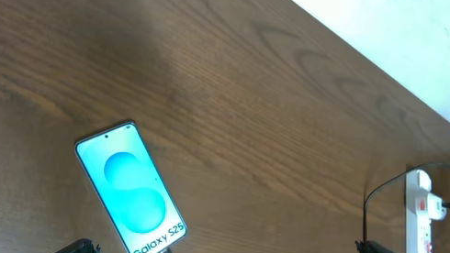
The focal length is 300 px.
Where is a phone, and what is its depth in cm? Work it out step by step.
Location: (113, 153)
Edges: (102, 131), (162, 250)
Apparent size = √((162 - 102)² + (250 - 131)²) = 133 px
Real size ≈ 14.6 cm
Depth = focal length × real size / apparent size = 300 × 14.6 / 133 = 32.9 cm
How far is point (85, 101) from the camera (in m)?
0.32
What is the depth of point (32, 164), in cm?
28.7
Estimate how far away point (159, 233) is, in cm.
33.3
